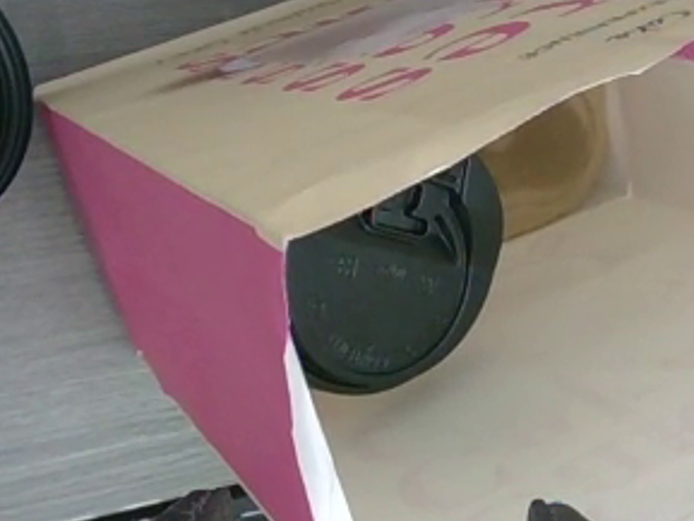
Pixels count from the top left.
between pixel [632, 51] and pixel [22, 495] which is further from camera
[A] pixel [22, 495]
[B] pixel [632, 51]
[A]
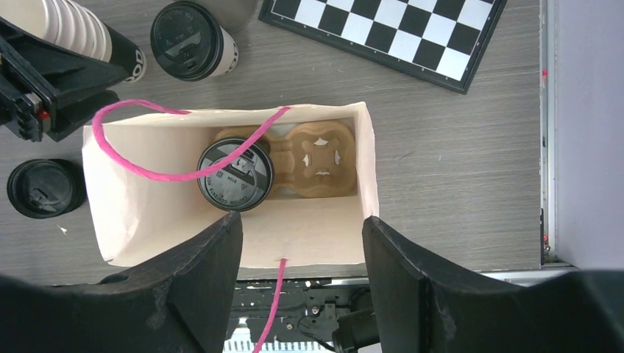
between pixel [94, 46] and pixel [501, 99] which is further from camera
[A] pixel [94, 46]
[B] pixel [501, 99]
[B]
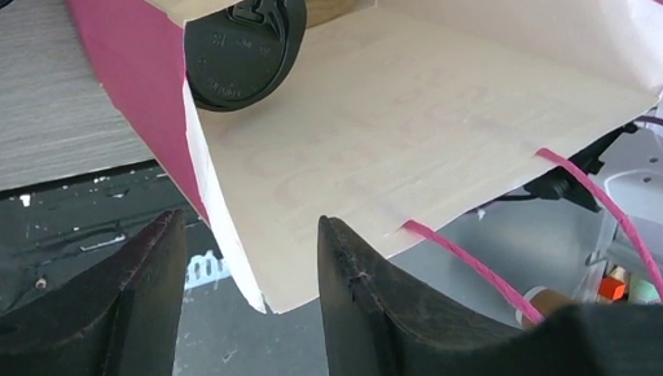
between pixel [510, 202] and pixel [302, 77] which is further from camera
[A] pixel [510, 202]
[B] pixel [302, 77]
[A]
